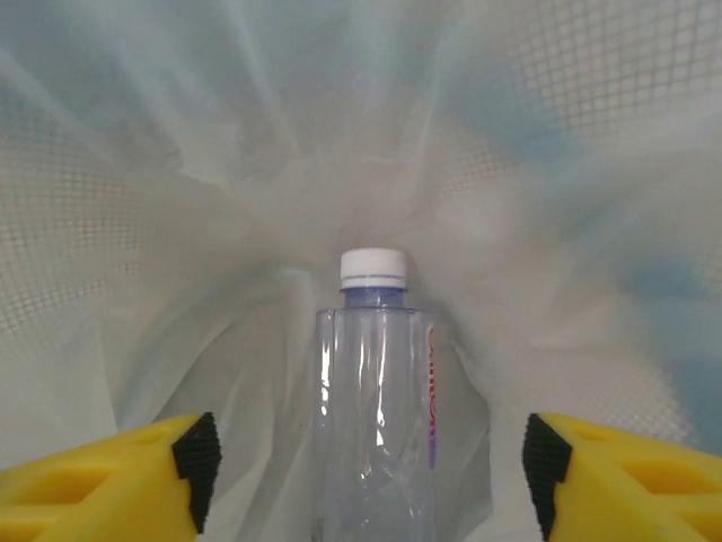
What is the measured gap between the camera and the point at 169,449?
0.244 feet

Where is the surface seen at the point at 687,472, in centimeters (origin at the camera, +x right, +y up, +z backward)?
(5.0, -3.1, -6.8)

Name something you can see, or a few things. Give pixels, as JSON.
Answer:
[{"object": "clear white-capped bottle", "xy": [372, 373]}]

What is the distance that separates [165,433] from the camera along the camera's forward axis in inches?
3.20

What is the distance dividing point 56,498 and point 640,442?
0.311 feet

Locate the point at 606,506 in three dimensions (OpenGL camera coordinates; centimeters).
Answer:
(3.6, -3.4, -6.4)

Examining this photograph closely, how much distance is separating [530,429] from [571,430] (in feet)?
0.040

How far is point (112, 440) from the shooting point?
3.08 inches

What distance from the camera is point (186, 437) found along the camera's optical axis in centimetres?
8.0

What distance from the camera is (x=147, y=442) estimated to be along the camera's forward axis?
0.255ft

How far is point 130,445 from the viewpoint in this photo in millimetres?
76

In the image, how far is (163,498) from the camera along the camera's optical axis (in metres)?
0.071

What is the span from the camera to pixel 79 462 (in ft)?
0.233

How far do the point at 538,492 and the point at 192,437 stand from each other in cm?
6.8
